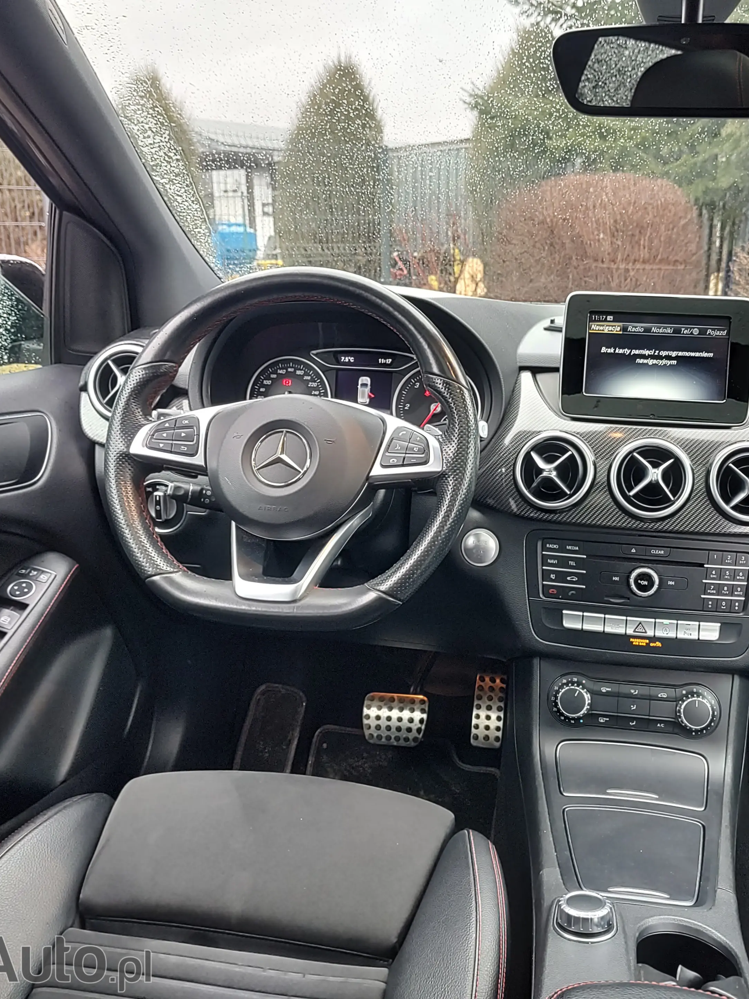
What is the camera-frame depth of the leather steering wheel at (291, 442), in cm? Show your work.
Opposite edges: (104, 447), (478, 447)
True span across the view ~ 36.8 cm
Apparent span = 478 - 104 = 374 px
Focal length ~ 890 px
Distance from the camera = focal length * true span / apparent span = 890 * 36.8 / 374 = 87.6 cm
